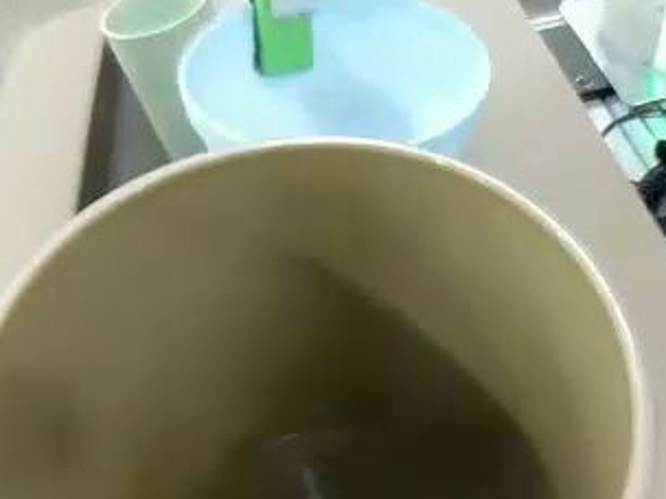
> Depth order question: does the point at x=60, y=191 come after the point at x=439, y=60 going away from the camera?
Yes
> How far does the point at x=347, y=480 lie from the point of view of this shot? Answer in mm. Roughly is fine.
190
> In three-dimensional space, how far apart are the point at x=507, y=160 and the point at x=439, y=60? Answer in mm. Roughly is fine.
341
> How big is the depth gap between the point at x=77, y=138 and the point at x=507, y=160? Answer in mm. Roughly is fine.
141
